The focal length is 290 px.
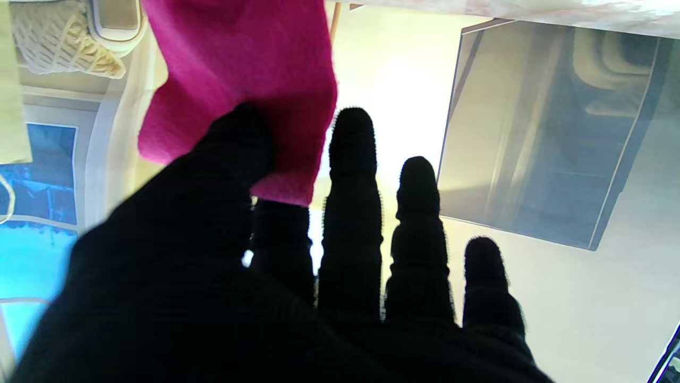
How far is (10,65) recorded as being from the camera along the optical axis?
0.282 m

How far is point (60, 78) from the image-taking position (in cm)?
57.6

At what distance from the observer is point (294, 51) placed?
9.4cm

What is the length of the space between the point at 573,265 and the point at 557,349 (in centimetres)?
20.3

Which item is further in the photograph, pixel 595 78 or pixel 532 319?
pixel 532 319

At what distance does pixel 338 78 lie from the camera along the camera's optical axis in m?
0.595

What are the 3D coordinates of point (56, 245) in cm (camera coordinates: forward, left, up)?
(60.7, 60.8, -12.3)

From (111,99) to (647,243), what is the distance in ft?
3.593

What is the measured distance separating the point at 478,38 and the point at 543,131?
0.682ft

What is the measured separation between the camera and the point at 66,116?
0.580m

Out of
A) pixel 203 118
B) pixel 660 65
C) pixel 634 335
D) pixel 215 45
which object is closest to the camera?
pixel 215 45

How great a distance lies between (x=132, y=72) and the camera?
0.604 m

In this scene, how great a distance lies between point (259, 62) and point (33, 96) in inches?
30.49

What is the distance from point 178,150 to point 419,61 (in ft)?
1.715

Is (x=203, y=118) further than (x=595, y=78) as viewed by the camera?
No

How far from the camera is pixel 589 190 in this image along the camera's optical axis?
0.542m

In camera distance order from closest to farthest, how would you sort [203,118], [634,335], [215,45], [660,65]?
[215,45], [203,118], [660,65], [634,335]

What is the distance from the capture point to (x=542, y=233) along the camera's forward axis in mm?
583

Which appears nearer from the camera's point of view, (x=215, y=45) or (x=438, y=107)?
(x=215, y=45)

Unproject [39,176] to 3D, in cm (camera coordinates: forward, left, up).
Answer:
(58.9, 62.7, 2.3)

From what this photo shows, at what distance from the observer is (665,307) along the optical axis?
0.553 metres

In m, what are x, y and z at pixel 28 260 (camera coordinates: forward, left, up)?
(0.603, 0.665, -0.154)

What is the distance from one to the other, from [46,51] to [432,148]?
0.788 m
